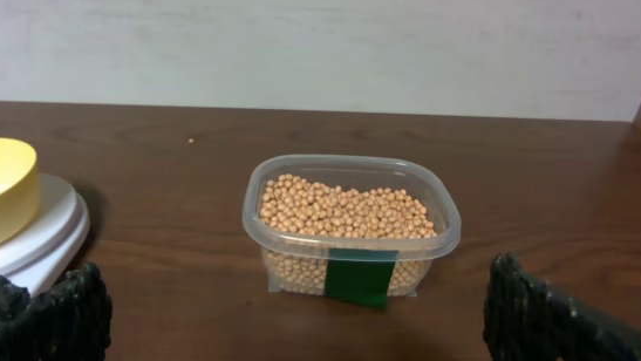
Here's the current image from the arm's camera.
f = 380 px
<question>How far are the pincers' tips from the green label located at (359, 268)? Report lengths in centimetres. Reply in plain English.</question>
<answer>The straight-line distance between the gripper tips and the green label located at (359, 268) is 18.2 cm.</answer>
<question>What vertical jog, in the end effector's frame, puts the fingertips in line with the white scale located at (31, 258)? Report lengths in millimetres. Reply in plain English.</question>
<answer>For the arm to point straight at the white scale located at (31, 258), its up/down shift in the gripper's frame is 111 mm down.</answer>
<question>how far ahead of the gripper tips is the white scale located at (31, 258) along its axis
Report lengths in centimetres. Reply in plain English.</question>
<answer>Ignoring sideways offset, the white scale located at (31, 258) is ahead of the fingertips along the gripper's axis by 15.9 cm.</answer>
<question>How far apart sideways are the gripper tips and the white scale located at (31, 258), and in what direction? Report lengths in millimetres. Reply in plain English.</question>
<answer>The off-center distance of the white scale located at (31, 258) from the gripper centerline is 198 mm to the left.</answer>
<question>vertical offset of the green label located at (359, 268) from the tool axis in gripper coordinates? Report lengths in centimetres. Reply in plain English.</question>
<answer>In the end effector's frame, the vertical correction needed to align with the green label located at (359, 268) is 10.4 cm down.</answer>
